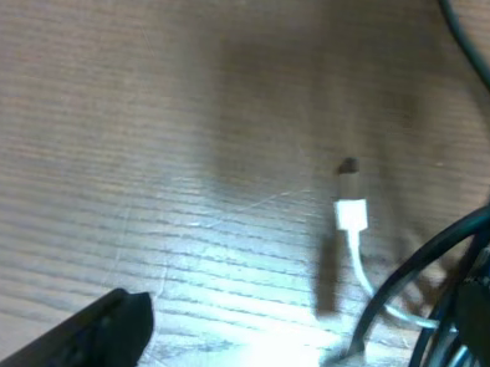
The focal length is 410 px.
what sideways move puts the gripper in line with the white plug at (351, 214)? Tell me briefly. Answer: Best guess: 0.023 metres to the right.
Say the depth of the white plug at (351, 214). Tell me briefly. Answer: The white plug at (351, 214) sits about 0.191 metres away.
